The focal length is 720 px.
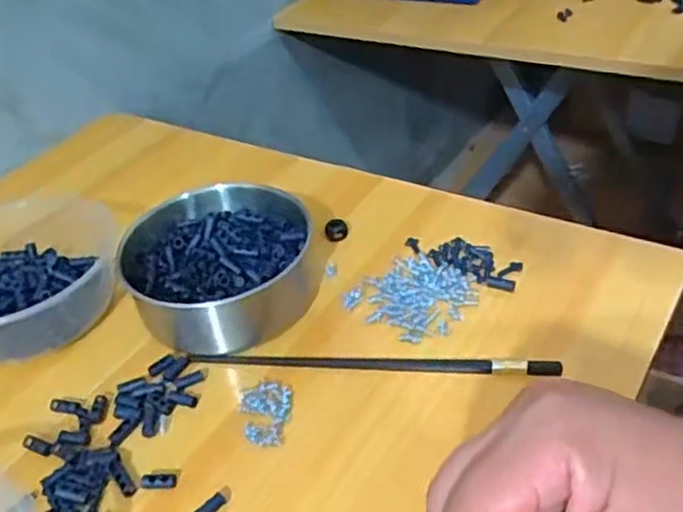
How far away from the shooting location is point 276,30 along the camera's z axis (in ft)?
2.873

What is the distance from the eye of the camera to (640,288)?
46.9 centimetres

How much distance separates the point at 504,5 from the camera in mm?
803

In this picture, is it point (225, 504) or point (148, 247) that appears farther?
point (148, 247)

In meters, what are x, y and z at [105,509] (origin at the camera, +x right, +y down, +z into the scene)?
(-0.126, 0.135, 0.384)

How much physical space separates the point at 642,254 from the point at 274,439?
0.913 feet

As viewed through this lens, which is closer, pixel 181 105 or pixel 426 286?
pixel 426 286

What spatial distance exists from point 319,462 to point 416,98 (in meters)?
0.850

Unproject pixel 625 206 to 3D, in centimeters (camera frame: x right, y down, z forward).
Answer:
(46.7, -8.1, 118.9)

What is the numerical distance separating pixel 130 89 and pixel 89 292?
1.109 feet

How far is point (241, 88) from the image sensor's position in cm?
84.6

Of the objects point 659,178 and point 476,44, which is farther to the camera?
point 659,178

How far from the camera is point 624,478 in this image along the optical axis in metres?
0.206

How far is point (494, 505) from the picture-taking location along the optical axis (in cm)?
21.4

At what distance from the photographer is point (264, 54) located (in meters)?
0.866

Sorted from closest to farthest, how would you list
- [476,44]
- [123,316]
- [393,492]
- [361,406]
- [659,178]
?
[393,492]
[361,406]
[123,316]
[476,44]
[659,178]

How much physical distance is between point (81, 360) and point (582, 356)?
0.311 m

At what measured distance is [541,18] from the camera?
77.1 centimetres

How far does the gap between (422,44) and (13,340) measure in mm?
533

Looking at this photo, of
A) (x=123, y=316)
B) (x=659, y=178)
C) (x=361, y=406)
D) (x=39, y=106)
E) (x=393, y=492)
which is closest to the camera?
(x=393, y=492)

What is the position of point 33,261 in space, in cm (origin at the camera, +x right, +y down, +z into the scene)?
(-22.6, 0.4, 53.0)

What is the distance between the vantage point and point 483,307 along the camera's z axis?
0.472 m

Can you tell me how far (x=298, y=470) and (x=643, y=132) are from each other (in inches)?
41.77
